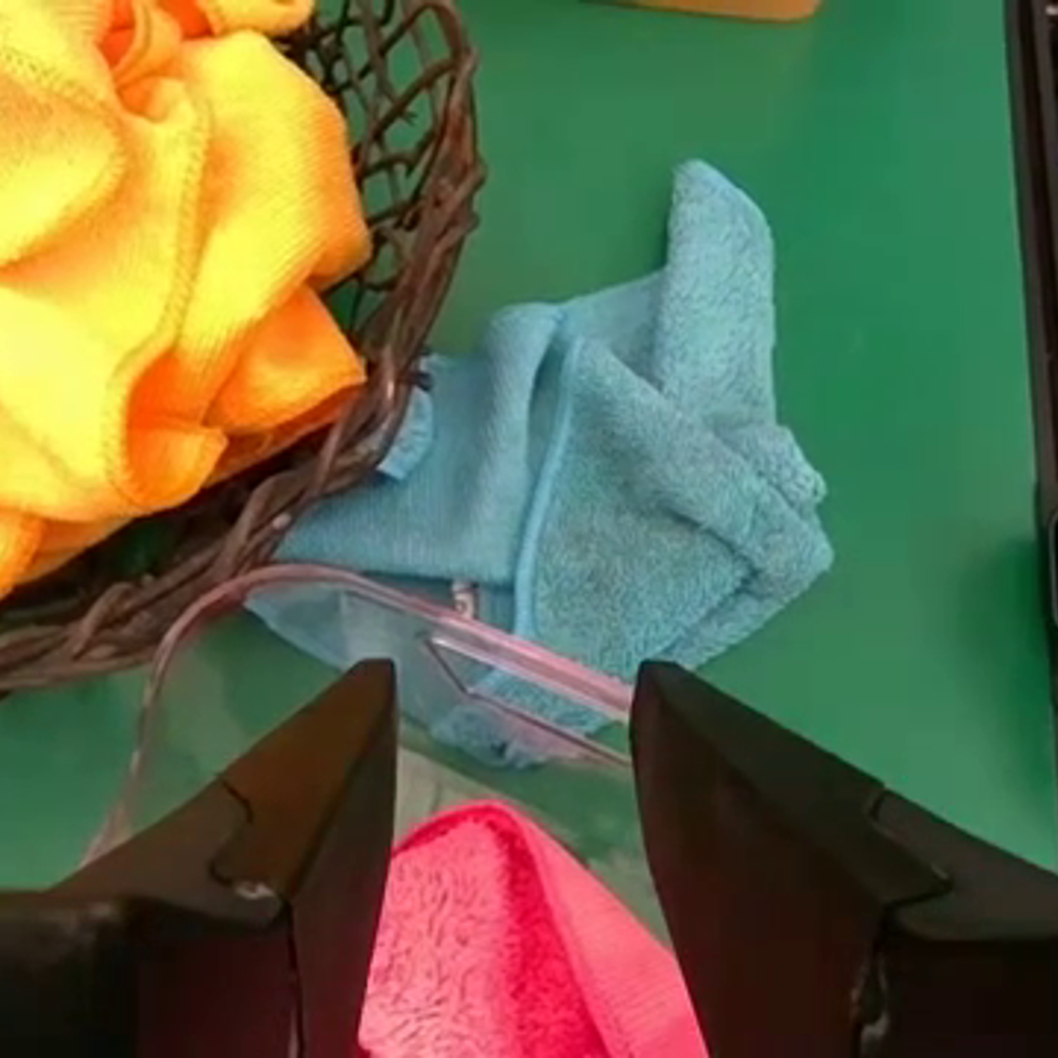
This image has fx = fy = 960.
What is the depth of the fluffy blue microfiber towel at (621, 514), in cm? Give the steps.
Physical size ≈ 12.5 cm
Endpoints: (486, 338), (724, 649)
Size in the image = √((724 − 486)² + (649 − 338)²) = 392 px
Depth = focal length × physical size ÷ size in the image = 960 × 12.5 ÷ 392 = 30.6 cm
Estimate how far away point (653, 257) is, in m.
0.361
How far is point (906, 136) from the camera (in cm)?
39.0
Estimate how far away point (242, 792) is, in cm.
7.2
